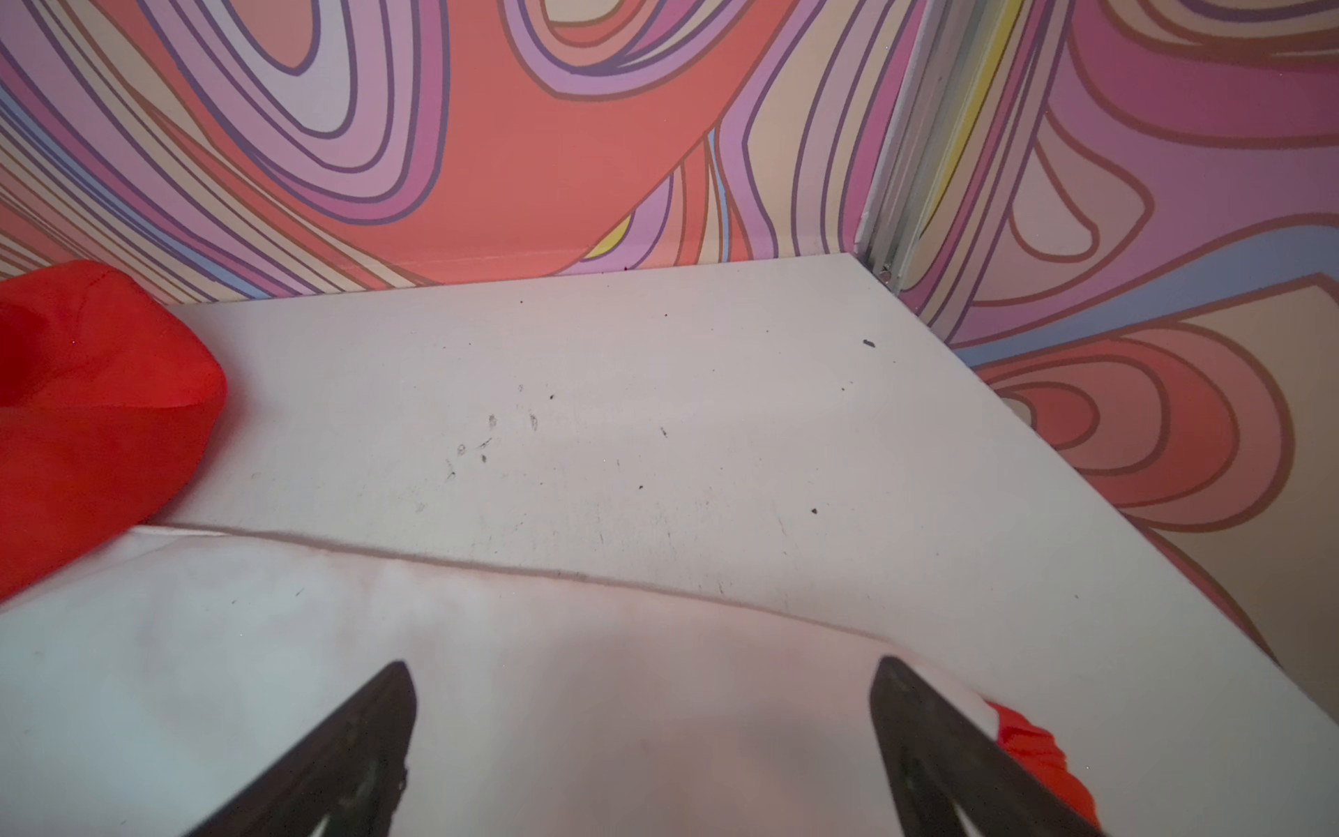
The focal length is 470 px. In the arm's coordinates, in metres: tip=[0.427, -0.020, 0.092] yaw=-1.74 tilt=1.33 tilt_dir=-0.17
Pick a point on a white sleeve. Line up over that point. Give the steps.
White sleeve: at (218, 651)
Where the gripper would land: (649, 798)
Gap right in the image ≈ -0.159 m
Gap up in the image ≈ 0.038 m
Image right, in the arm's axes = (cos(yaw), sin(yaw)) = (cos(-1.74), sin(-1.74)) = (-0.168, -0.986)
Image up, in the arm's axes = (-sin(yaw), cos(yaw)) = (0.986, -0.168)
Move = gap right × image right + gap up × image up = -0.159 × (-0.168, -0.986) + 0.038 × (0.986, -0.168) = (0.064, 0.150) m
New position = tip + move = (0.427, -0.020) + (0.064, 0.150) = (0.491, 0.130) m
Length of the move = √(0.064² + 0.150²) = 0.163 m
Already lined up (within 0.02 m)? 0.163 ≥ 0.02, so no
